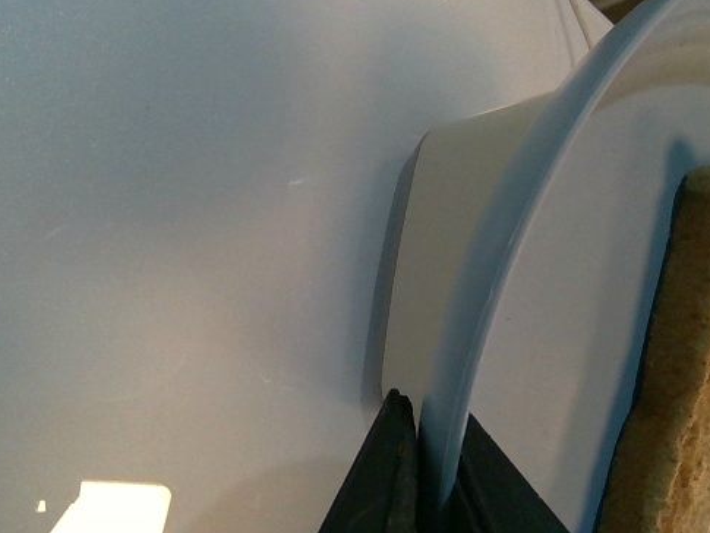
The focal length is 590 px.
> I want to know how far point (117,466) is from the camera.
About 33.8 cm.
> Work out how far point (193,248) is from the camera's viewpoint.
About 37.2 cm.
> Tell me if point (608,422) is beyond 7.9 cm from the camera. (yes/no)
Yes.
